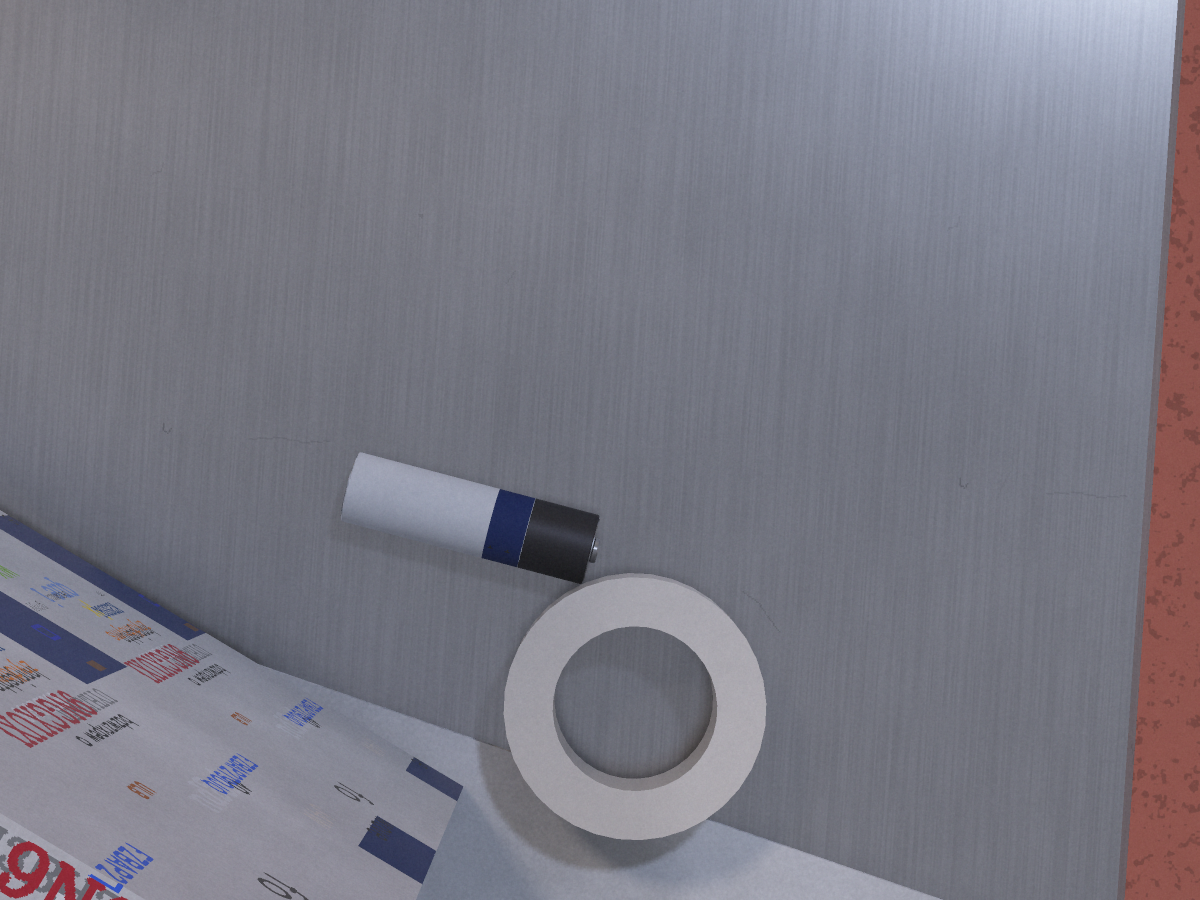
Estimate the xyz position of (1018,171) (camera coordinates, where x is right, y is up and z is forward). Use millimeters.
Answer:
(85, 56, 511)

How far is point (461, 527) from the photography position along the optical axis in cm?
49.7

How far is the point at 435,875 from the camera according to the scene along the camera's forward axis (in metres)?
0.51

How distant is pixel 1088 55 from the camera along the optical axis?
1.676 ft

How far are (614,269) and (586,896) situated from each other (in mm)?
127

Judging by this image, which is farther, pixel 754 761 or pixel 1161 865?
pixel 1161 865

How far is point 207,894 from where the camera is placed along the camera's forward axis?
309 mm

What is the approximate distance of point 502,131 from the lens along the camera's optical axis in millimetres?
511

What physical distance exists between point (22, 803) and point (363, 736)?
0.20m

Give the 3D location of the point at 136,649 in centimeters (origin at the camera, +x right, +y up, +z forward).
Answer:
(-8.2, -3.5, 44.4)

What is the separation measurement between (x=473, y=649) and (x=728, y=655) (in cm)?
5.5

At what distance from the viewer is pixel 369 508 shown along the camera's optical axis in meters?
0.50

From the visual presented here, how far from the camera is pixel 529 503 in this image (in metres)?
0.50

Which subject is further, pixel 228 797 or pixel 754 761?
pixel 754 761

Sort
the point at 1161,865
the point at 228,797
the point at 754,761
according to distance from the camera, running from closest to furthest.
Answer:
1. the point at 228,797
2. the point at 754,761
3. the point at 1161,865

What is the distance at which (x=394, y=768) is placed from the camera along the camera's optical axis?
48.0 centimetres

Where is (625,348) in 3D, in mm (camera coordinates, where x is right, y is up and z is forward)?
(5, 21, 511)

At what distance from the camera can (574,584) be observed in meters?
0.51

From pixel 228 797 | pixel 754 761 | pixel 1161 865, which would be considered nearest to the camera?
pixel 228 797

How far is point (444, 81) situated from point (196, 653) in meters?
0.13

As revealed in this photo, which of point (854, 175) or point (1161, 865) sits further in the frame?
point (1161, 865)

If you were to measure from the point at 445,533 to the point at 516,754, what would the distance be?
4.6cm

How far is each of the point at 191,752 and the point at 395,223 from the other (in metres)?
0.16
